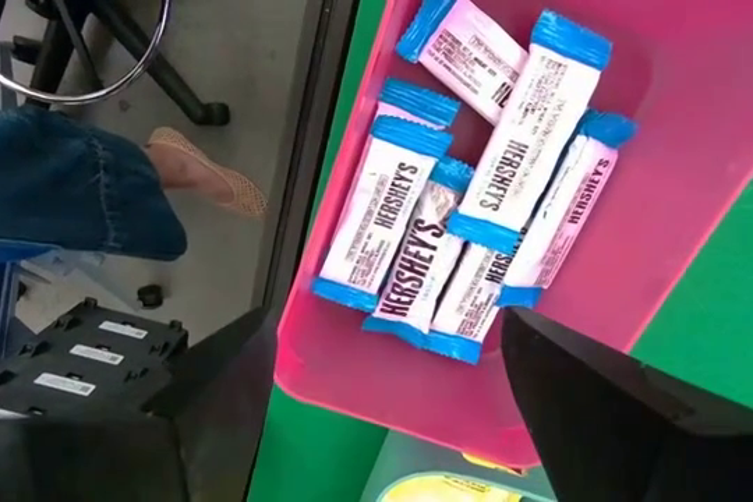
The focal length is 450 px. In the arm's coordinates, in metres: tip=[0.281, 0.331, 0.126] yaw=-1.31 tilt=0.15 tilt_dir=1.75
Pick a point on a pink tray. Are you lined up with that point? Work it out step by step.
Pink tray: pixel (700, 77)
Going straight down, the gripper lands at: (408, 216)
Offset right in the image ≈ 0.106 m
Offset up in the image ≈ 0.058 m
Image right, in the arm's axes = (cos(yaw), sin(yaw)) = (cos(-1.31), sin(-1.31)) = (0.258, -0.966)
Image up, in the arm's axes = (-sin(yaw), cos(yaw)) = (0.966, 0.258)
Move = offset right × image right + offset up × image up = 0.106 × (0.258, -0.966) + 0.058 × (0.966, 0.258) = (0.083, -0.087) m
Target = tip + move = (0.281, 0.331) + (0.083, -0.087) = (0.364, 0.244) m
Distance to move = √(0.083² + (-0.087)²) = 0.120 m
Lined up (within 0.02 m)? 0.120 ≥ 0.02, so no
